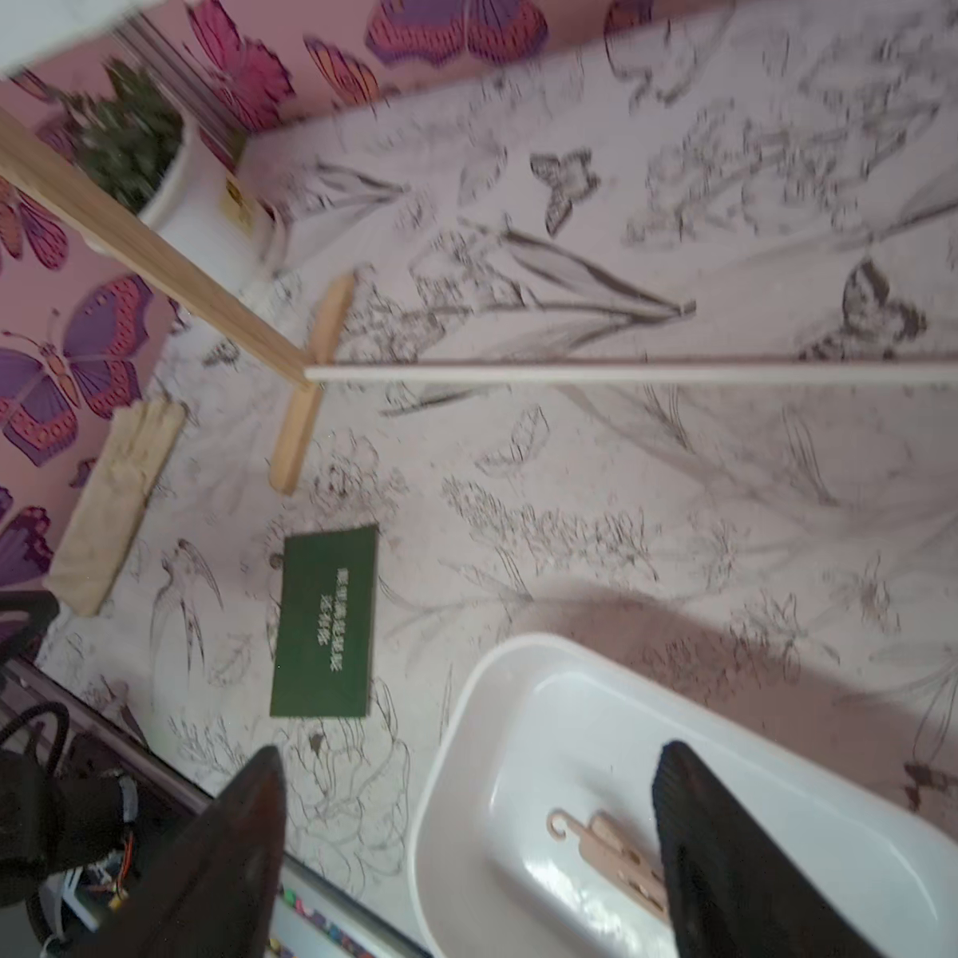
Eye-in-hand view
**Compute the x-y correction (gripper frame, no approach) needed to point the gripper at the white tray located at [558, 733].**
right: 0.055 meters, down: 0.199 meters

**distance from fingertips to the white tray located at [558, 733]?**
approximately 0.268 meters

